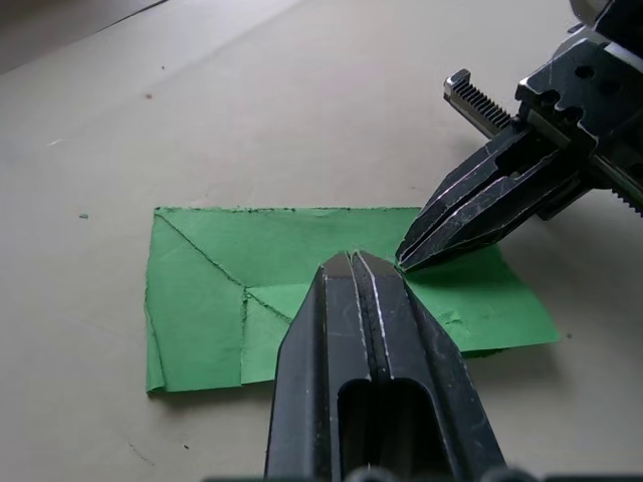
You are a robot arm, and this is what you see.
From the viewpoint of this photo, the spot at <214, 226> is 16 centimetres away.
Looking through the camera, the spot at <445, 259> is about 15 centimetres away.
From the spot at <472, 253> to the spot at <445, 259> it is 2 centimetres.
